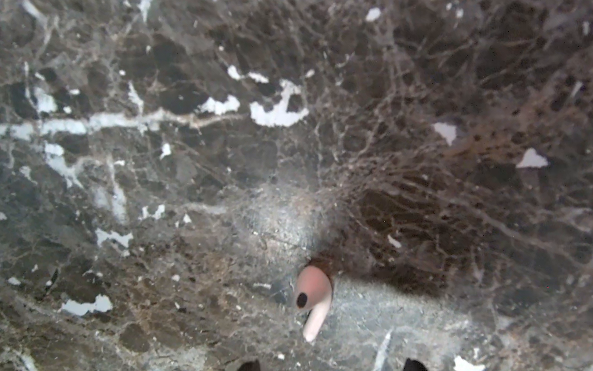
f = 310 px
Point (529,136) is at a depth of 89 millimetres.
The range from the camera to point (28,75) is 137 millimetres.
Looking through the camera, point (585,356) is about 98 millimetres away.
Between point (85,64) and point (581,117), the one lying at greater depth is point (85,64).
